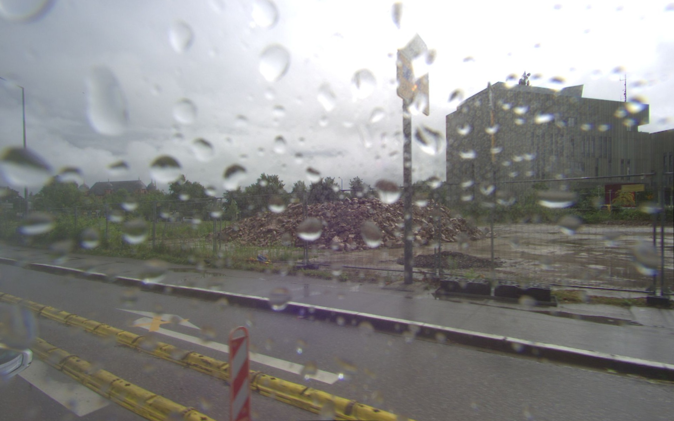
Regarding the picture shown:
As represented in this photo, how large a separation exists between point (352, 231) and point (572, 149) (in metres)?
72.2

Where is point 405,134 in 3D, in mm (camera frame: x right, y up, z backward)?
(1352, 1558, -6783)

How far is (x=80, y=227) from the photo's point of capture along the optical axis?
1618 centimetres

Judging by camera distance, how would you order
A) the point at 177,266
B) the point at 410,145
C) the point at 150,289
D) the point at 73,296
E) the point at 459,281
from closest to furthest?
the point at 459,281 → the point at 410,145 → the point at 73,296 → the point at 150,289 → the point at 177,266

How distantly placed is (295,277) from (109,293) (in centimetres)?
407

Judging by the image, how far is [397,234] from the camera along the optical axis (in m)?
15.6

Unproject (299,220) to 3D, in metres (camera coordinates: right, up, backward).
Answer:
(-1.91, -0.17, -17.21)

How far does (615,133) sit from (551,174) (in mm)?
18735

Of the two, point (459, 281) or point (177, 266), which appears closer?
point (459, 281)

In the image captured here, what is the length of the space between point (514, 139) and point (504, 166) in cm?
535

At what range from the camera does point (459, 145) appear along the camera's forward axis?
76.4 metres

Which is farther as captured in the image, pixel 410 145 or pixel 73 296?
pixel 73 296

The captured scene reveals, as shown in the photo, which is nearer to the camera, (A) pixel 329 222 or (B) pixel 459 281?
(B) pixel 459 281

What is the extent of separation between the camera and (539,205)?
48.7 metres

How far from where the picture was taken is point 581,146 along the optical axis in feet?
228

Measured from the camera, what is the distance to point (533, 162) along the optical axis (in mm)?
66369

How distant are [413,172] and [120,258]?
37.4 ft

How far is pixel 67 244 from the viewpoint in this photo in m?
17.0

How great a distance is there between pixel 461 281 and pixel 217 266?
23.1 feet

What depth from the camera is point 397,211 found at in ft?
62.1

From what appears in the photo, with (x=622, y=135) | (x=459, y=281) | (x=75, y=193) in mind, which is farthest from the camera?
(x=622, y=135)

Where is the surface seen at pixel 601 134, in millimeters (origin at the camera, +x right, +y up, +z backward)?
(54219, 16258, -70776)

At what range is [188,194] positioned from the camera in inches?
2795
